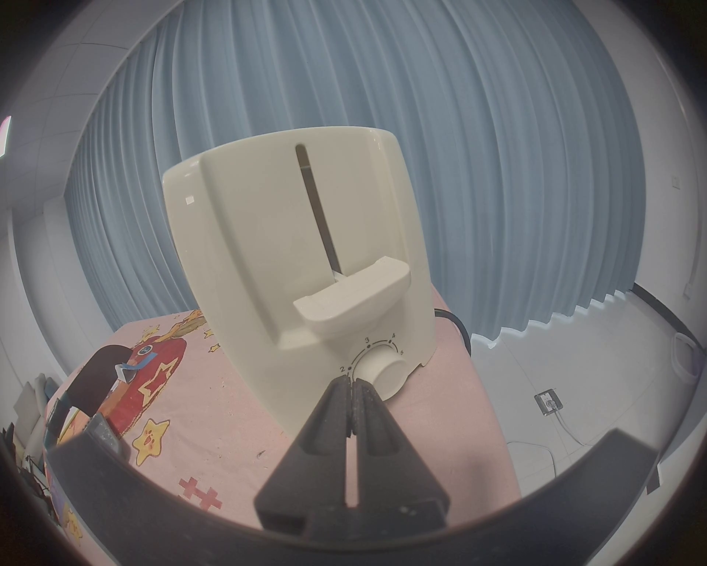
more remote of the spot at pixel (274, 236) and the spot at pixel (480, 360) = the spot at pixel (480, 360)
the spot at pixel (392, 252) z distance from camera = 0.100 m
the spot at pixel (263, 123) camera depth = 0.603 m
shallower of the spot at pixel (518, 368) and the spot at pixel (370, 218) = the spot at pixel (370, 218)
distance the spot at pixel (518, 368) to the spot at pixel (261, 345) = 1.212 m
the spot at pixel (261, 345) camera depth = 0.073 m
